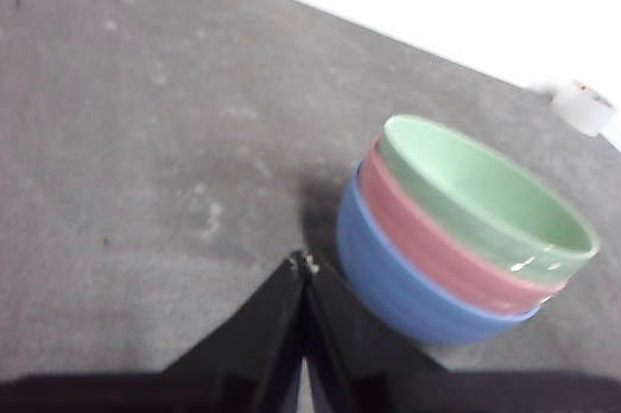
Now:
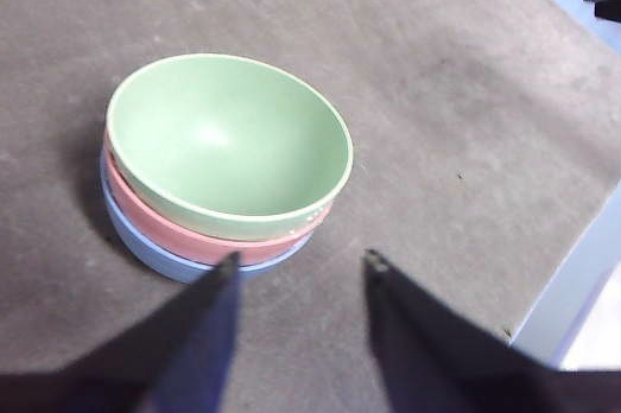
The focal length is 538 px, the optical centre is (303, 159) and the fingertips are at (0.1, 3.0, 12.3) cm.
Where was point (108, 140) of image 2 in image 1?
[380, 141]
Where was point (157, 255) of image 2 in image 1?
[379, 256]
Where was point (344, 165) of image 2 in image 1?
[590, 249]
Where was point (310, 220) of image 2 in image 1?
[551, 272]
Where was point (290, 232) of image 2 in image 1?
[525, 267]
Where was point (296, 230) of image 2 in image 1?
[533, 276]
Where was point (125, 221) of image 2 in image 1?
[366, 214]
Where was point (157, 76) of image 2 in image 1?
[421, 132]
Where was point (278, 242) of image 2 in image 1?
[511, 282]
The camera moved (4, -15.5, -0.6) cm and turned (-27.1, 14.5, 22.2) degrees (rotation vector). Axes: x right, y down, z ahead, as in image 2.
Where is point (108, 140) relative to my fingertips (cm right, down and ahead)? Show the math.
Same point in image 1: (380, 141)
Lens distortion: small
Corrected for the turn = (380, 141) rotated by (27.1, -14.5, -22.2) degrees = (176, -139)
Shift in y = -139 - 140 = -279 px
Pixels from centre = -139 - 159 = -298 px
Depth = (focal length * move down - pixels from centre * move ahead) / shift = (538 * (-15.5) - (-298) * (-0.6)) / (-279) = (-8339 - 178.8) / (-279) = -8517.8 / (-279) = 30.5 cm
Right of the camera = (x - centre x) * depth / focal length = (108 - 303) * 30.5 / 538 = -11.1 cm
Down from the camera = (y - centre y) * depth / focal length = (140 - 159) * 30.5 / 538 = -1.1 cm
From the fingertips = (right, down, depth) - fingertips = (-11.1, -1.1, 30.5) - (0.1, 3.0, 12.3) = (-11.2, -4.1, 18.2) cm
Would closing now pinch that exact spot? no
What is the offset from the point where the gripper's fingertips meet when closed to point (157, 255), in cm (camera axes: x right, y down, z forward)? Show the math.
Same point in image 1: (379, 256)
Lens distortion: small
Corrected for the turn = (379, 256) rotated by (27.1, -14.5, -22.2) degrees = (224, -9)
Shift in y = -9 - 255 = -264 px
Pixels from centre = -9 - 159 = -168 px
Depth = (focal length * move down - pixels from centre * move ahead) / shift = (538 * (-15.5) - (-168) * (-0.6)) / (-264) = (-8339 - 100.8) / (-264) = -8439.8 / (-264) = 32.0 cm
Right of the camera = (x - centre x) * depth / focal length = (157 - 303) * 32.0 / 538 = -8.7 cm
Down from the camera = (y - centre y) * depth / focal length = (255 - 159) * 32.0 / 538 = 5.7 cm
From the fingertips = (right, down, depth) - fingertips = (-8.7, 5.7, 32.0) - (0.1, 3.0, 12.3) = (-8.8, 2.7, 19.7) cm
Would closing now pinch that exact spot? no
